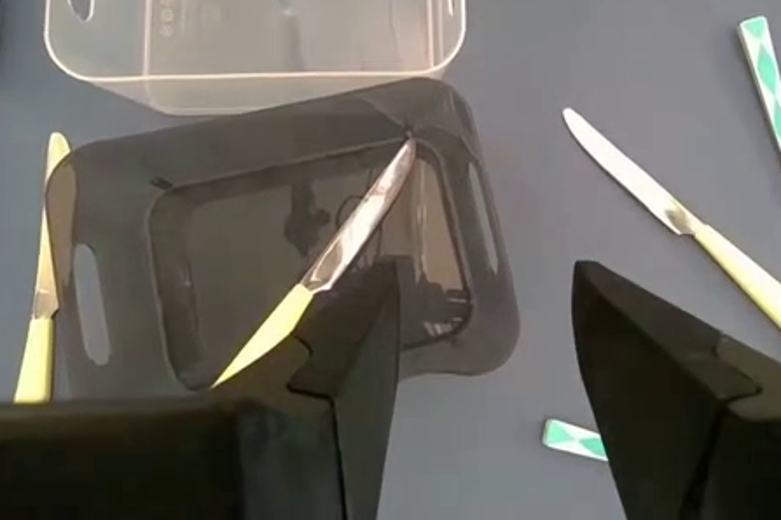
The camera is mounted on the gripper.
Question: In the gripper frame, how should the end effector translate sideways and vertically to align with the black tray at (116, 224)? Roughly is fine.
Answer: 190 mm to the left, then 70 mm down.

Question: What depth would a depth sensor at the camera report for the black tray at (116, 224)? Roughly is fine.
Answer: 326 mm.

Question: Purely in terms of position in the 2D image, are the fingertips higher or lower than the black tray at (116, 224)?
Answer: Lower.

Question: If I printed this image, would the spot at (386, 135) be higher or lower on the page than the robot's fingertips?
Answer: Higher.

